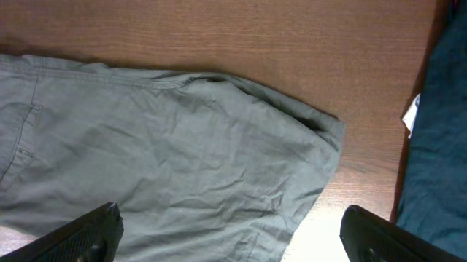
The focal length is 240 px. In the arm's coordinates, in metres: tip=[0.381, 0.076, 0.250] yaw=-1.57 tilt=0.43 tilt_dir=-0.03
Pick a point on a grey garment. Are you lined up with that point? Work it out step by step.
Grey garment: at (193, 146)
Spot straight below the gripper: (229, 153)
Gap right in the picture ≈ -0.054 m
Gap up in the picture ≈ 0.010 m
Picture right, in the arm's axes = (cos(yaw), sin(yaw)) = (cos(-1.57), sin(-1.57)) = (0.001, -1.000)
Picture up, in the arm's axes = (-sin(yaw), cos(yaw)) = (1.000, 0.001)
Move = gap right × picture right + gap up × picture up = -0.054 × (0.001, -1.000) + 0.010 × (1.000, 0.001) = (0.010, 0.054) m
Goal = tip + move = (0.381, 0.076) + (0.010, 0.054) = (0.391, 0.130) m
Distance to move = √(0.010² + 0.054²) = 0.055 m
Lined up (within 0.02 m)? 0.055 ≥ 0.02, so no
